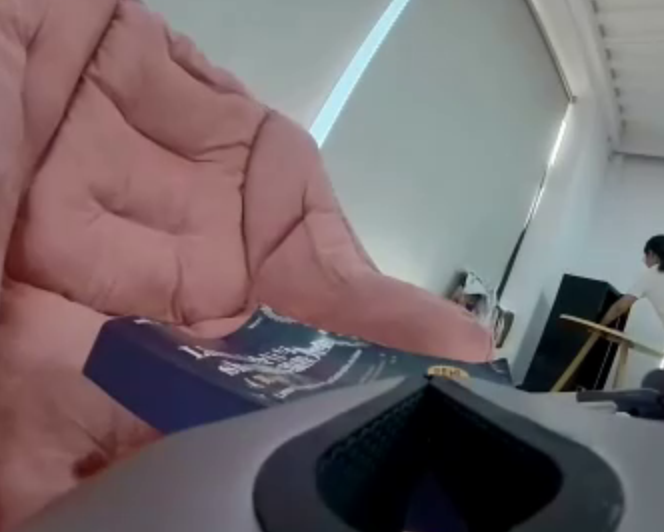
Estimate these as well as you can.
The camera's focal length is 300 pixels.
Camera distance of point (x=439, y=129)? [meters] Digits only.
1.17
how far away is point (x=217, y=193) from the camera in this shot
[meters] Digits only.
0.53
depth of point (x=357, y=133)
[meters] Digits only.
0.99
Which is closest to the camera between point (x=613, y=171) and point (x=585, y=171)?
point (x=585, y=171)
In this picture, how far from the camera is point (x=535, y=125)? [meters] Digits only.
1.55
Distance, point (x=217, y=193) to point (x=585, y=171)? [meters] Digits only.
2.55
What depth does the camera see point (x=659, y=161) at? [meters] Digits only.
1.67
